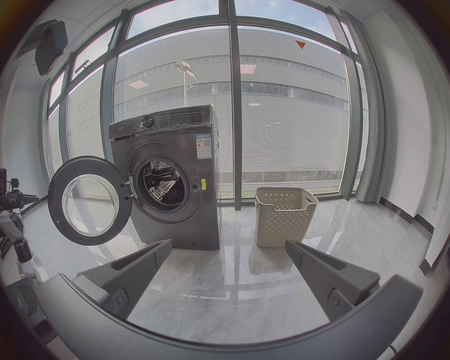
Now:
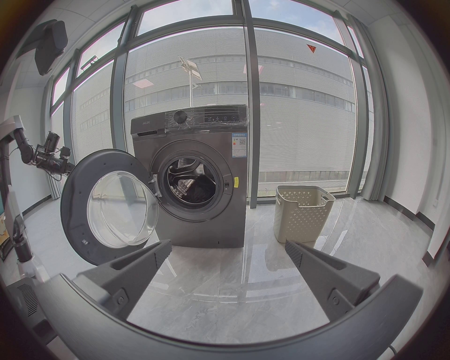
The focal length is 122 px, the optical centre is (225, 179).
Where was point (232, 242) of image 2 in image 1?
[207, 245]
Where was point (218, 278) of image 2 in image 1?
[190, 279]
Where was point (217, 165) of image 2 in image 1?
[184, 167]
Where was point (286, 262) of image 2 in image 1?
[263, 267]
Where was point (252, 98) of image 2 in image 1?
[233, 98]
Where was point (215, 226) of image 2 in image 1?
[188, 228]
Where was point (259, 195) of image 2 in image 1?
[245, 196]
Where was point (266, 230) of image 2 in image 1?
[247, 232]
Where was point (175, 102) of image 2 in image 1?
[160, 104]
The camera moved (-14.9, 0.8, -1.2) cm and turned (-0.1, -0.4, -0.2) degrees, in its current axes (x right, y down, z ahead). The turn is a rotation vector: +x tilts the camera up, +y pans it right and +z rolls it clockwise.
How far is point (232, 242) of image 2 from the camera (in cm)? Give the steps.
In image 1: (207, 245)
Lens distortion: too large to triangulate
Depth by eye ≈ 71.3 cm
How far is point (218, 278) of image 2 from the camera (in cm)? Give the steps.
In image 1: (190, 279)
Lens distortion: too large to triangulate
Depth by eye ≈ 54.1 cm
